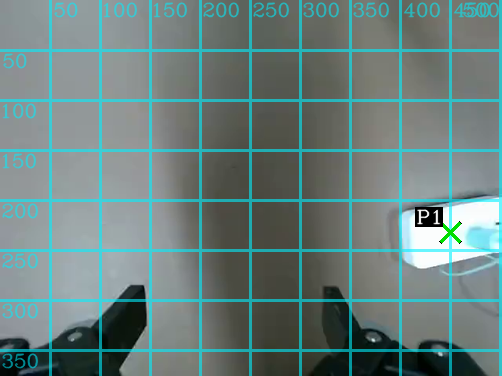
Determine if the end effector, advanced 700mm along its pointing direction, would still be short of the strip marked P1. Nope.
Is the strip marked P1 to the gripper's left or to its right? right
